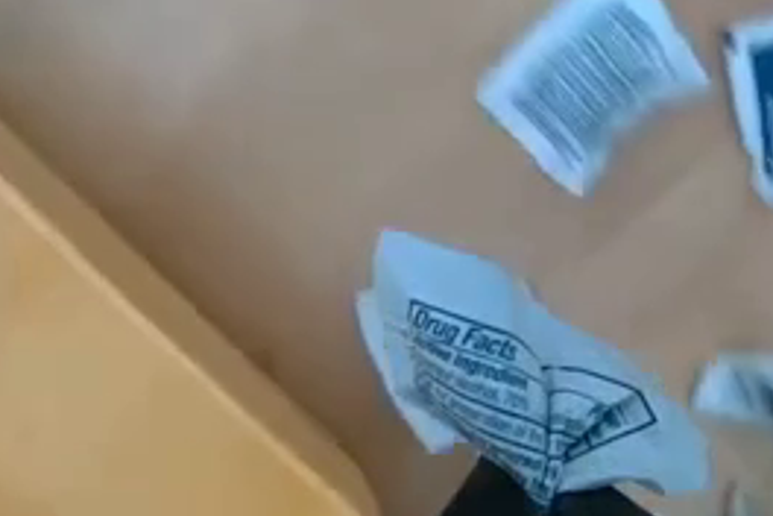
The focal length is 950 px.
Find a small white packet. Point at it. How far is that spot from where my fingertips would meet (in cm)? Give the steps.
Where the fingertips would meet: pixel (526, 490), depth: about 11.0 cm
Small white packet: pixel (601, 65), depth: about 23.0 cm
Ahead = object depth - fingertip depth = 23.0 - 11.0 = 12.0 cm
Right of the fingertips: about 2.9 cm
Down from the fingertips: about -8.2 cm
Total distance = sqrt(ahead^2 + right^2 + down^2) = sqrt(12.0^2 + 2.9^2 + (-8.2)^2) = 14.8 cm
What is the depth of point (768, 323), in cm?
25.5
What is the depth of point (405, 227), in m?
0.24
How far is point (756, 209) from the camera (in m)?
0.24
